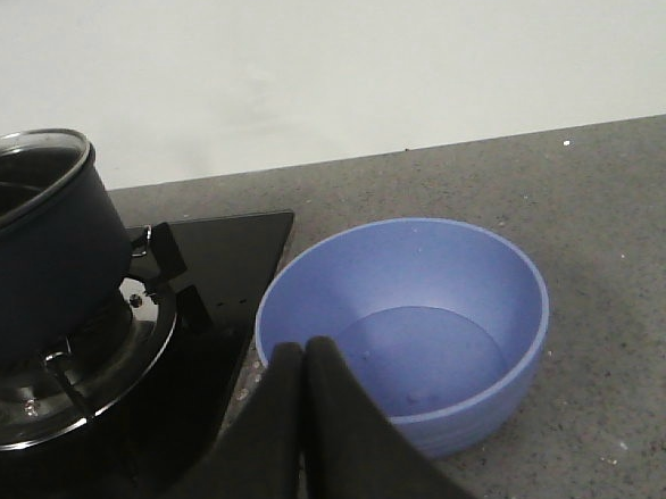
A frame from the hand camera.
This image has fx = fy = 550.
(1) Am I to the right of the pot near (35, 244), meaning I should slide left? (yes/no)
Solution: yes
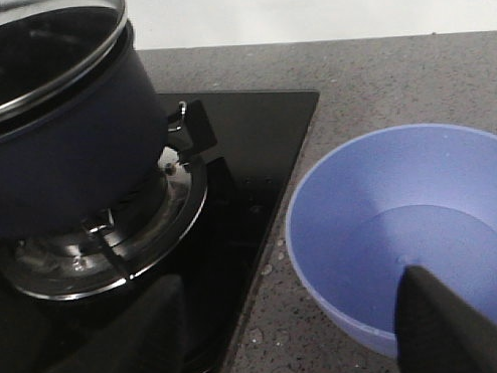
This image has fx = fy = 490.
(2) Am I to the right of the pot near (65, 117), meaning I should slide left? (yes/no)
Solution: yes
